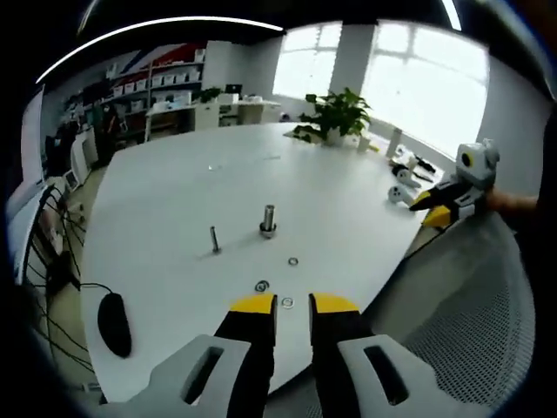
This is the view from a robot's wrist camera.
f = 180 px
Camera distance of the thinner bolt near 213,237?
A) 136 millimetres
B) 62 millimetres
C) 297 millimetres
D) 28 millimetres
C)
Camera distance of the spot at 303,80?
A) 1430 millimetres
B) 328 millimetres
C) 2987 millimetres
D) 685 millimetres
C)
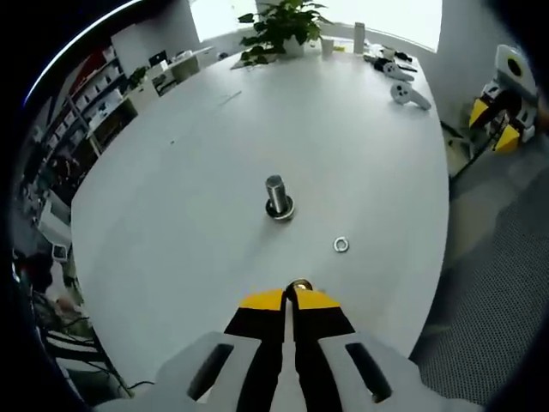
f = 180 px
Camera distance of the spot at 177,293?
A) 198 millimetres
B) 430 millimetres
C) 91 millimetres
A)
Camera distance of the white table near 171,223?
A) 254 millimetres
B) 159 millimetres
A)
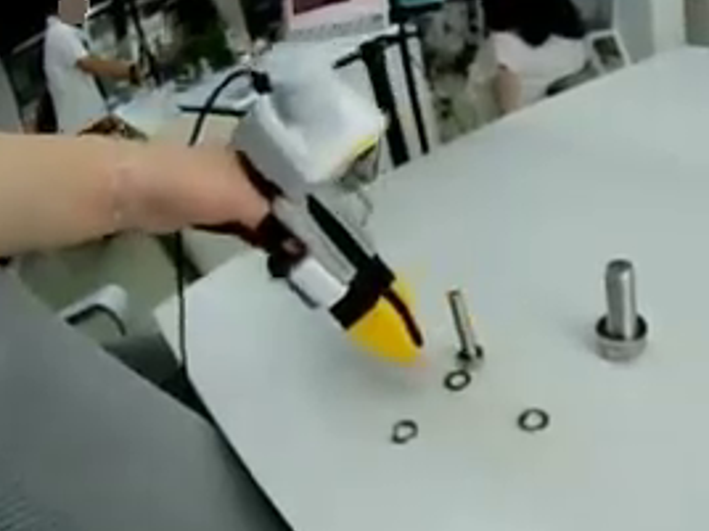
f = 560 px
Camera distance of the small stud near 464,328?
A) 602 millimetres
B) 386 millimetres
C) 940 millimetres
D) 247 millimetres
B)
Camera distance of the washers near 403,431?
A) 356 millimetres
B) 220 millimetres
A)
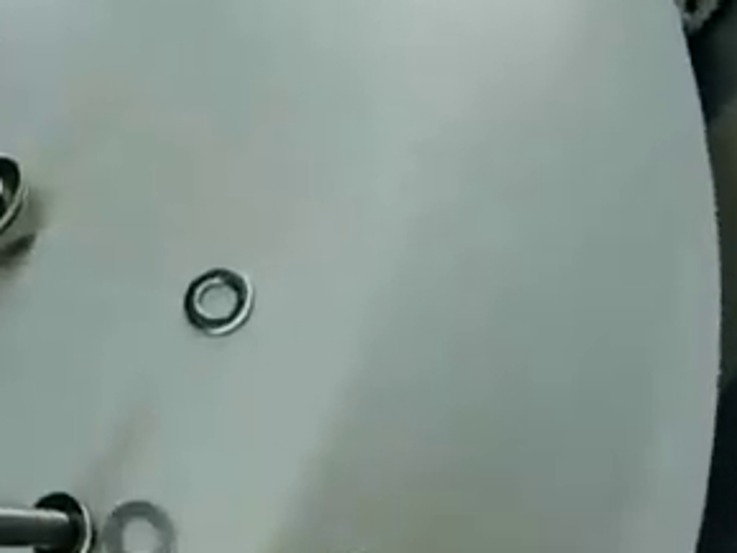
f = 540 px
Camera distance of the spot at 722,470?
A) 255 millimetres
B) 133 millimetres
B)
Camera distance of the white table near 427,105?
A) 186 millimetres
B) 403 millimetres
A)
